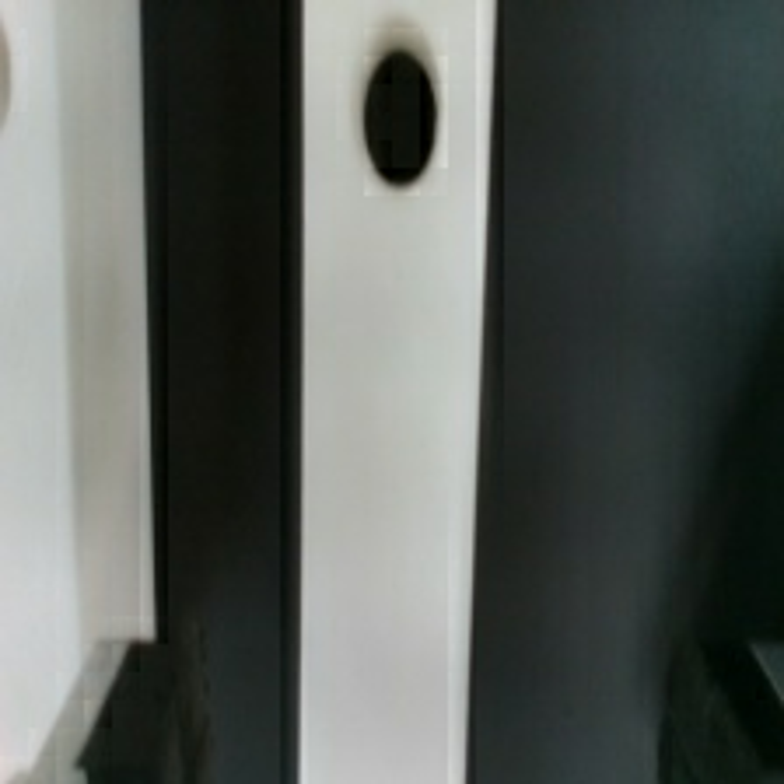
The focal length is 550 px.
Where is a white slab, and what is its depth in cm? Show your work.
Position in the image: (393, 278)
Edges: (306, 391), (478, 392)
Size in pixels = sqrt((478 - 306)^2 + (392 - 391)^2) = 172 px
Physical size: about 3.0 cm
Depth = focal length * physical size / size in pixels = 550 * 3.0 / 172 = 9.6 cm
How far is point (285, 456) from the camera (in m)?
0.124
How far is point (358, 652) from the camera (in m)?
0.102
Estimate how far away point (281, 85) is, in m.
0.115
